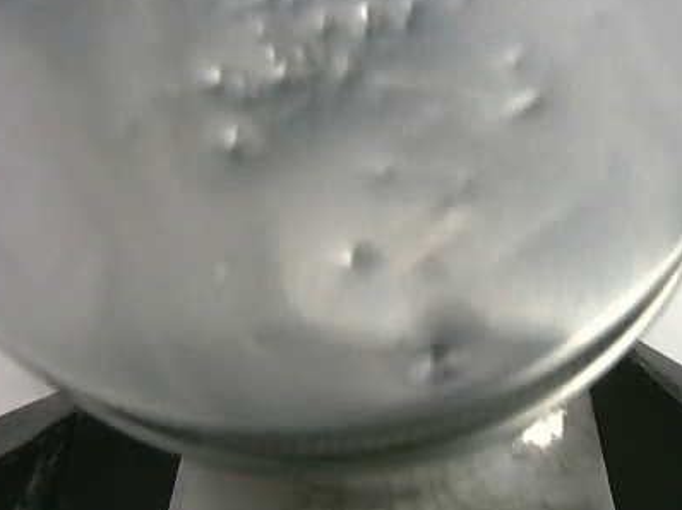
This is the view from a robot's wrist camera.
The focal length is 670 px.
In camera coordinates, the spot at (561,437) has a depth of 5.3 in.
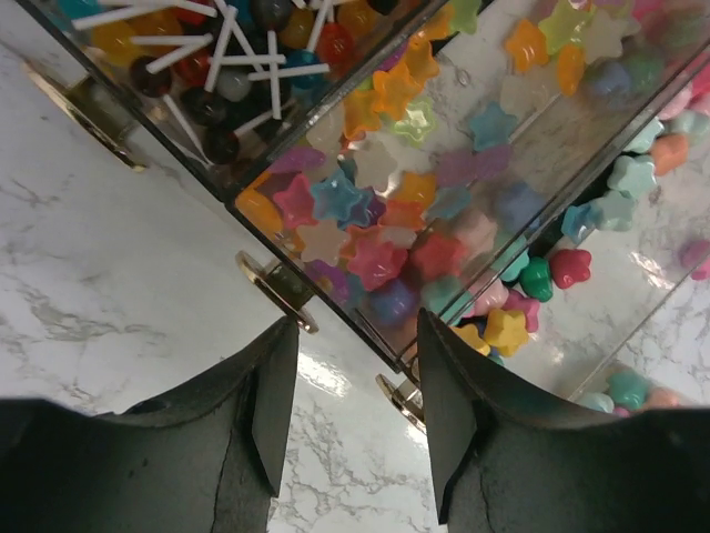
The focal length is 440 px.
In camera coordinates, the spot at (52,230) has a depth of 6.3 in.
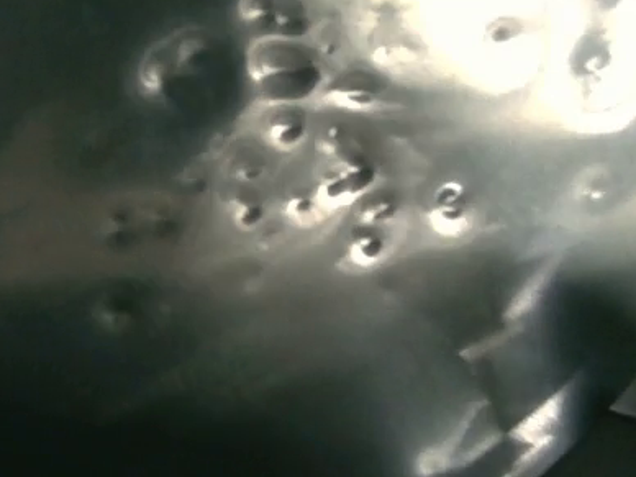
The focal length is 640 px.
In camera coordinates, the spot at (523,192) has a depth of 2.1 in.
